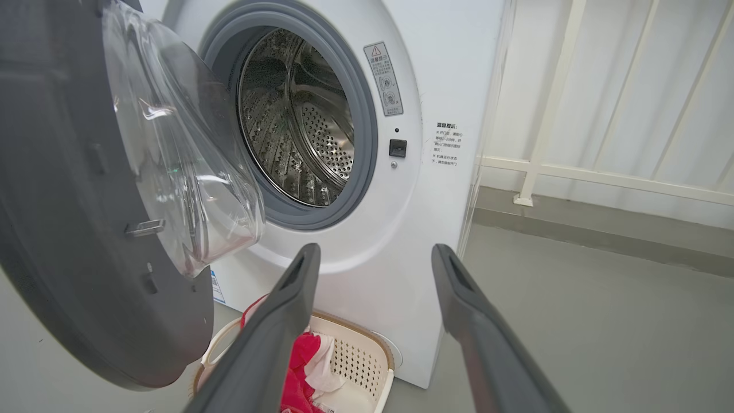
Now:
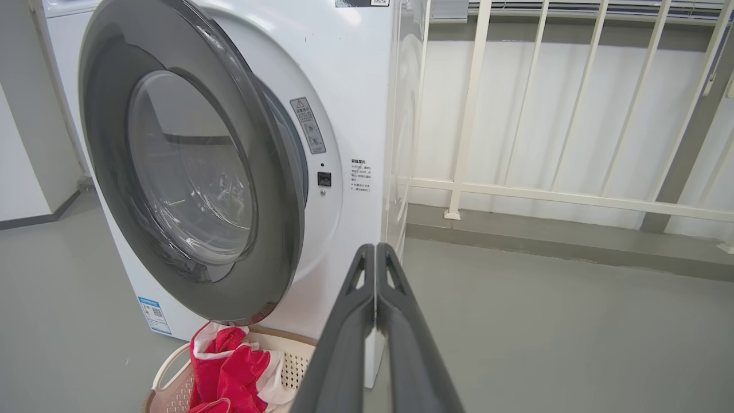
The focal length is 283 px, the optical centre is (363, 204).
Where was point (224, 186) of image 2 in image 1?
[281, 156]
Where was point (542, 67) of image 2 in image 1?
[656, 30]
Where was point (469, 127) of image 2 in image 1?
[555, 98]
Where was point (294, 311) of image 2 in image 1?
[347, 296]
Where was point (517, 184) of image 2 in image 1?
[606, 169]
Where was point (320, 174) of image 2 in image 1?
[392, 142]
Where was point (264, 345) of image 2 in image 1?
[314, 328]
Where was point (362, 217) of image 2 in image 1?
[442, 198]
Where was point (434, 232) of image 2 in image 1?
[499, 218]
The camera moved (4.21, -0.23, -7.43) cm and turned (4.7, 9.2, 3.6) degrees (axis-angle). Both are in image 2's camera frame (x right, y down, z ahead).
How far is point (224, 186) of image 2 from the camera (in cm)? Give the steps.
Same point in image 1: (281, 156)
Lens distortion: small
Corrected for the turn = (281, 156) rotated by (-4.7, -9.2, -3.6) degrees = (228, 184)
Parallax in x = 228 − 224 = 4 px, too small to triangulate
Depth ≈ 51.3 cm
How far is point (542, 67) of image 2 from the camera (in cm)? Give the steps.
Same point in image 1: (656, 30)
Lens distortion: too large to triangulate
Depth ≈ 103.3 cm
